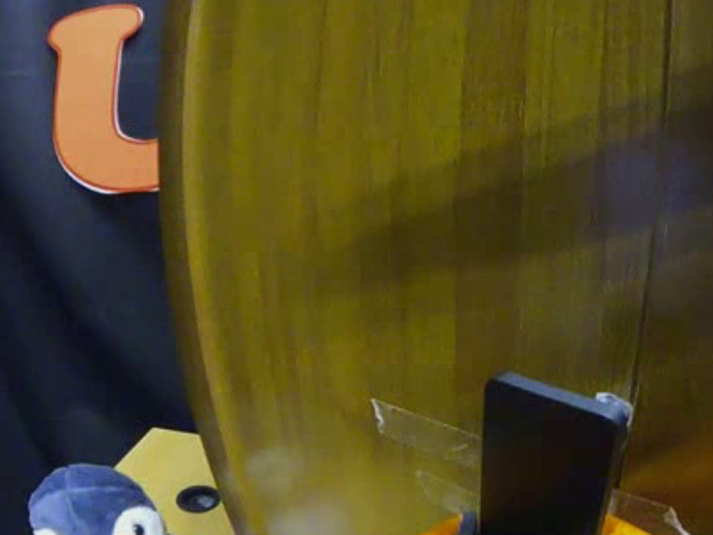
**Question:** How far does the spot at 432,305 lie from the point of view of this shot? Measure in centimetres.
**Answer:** 17.0 cm

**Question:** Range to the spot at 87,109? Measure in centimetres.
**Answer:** 69.0 cm

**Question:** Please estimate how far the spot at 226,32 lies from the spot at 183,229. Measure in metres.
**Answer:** 0.100 m

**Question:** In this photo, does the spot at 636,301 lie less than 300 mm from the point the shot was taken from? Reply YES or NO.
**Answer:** YES

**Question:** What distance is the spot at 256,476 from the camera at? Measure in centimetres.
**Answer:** 28.9 cm

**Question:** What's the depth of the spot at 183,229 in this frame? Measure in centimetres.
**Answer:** 25.7 cm

